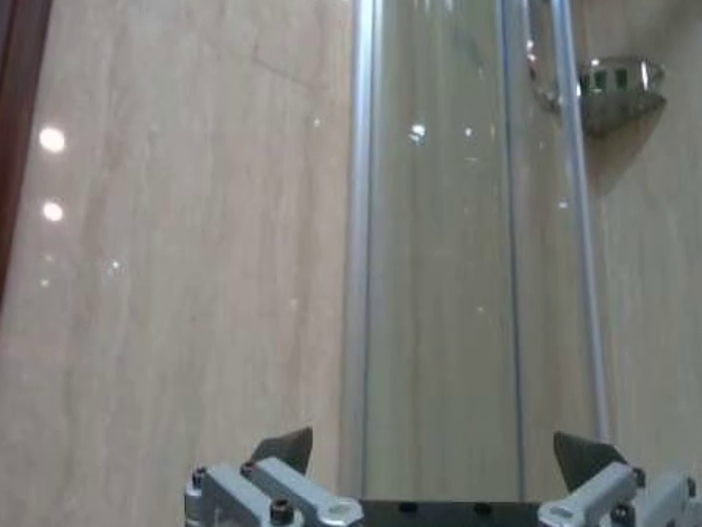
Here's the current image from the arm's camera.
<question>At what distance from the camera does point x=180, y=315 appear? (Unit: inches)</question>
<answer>32.9 in</answer>
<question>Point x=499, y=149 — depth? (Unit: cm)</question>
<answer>70.0 cm</answer>
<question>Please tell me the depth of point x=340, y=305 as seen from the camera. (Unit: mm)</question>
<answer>976 mm</answer>
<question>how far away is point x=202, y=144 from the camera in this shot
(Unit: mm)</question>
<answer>910 mm</answer>
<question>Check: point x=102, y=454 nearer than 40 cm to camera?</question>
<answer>No</answer>
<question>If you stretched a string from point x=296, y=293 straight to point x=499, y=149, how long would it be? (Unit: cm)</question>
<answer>41.9 cm</answer>
